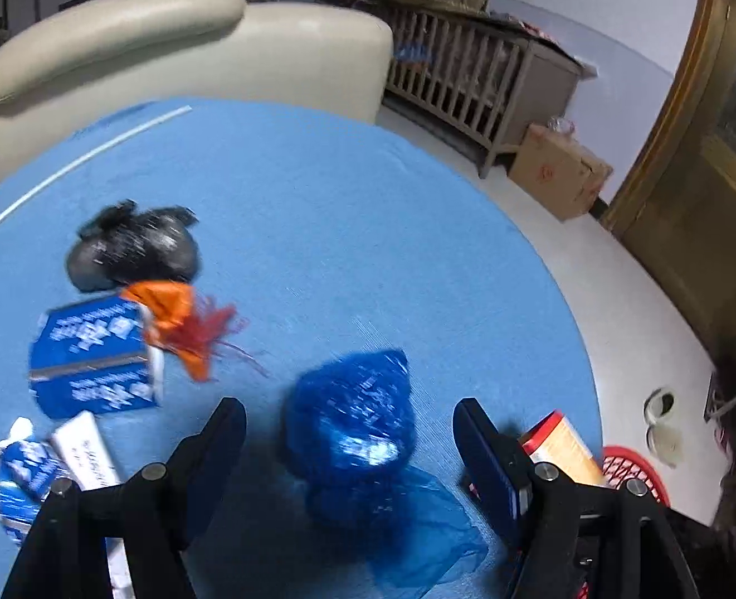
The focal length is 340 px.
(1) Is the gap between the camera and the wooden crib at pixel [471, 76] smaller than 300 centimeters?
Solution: yes
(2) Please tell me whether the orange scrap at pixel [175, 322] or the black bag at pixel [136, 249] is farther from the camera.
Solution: the black bag
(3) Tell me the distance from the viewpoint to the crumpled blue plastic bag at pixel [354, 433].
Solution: 14.0 centimeters
